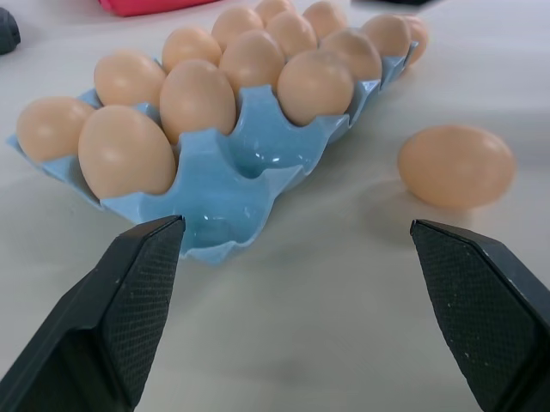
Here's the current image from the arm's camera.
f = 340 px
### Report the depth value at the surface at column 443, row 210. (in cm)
17.3

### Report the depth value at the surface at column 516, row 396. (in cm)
6.1

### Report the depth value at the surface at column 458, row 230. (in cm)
8.6

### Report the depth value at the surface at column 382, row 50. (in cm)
23.1

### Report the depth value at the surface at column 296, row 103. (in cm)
18.5

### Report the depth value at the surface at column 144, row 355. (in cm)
7.1

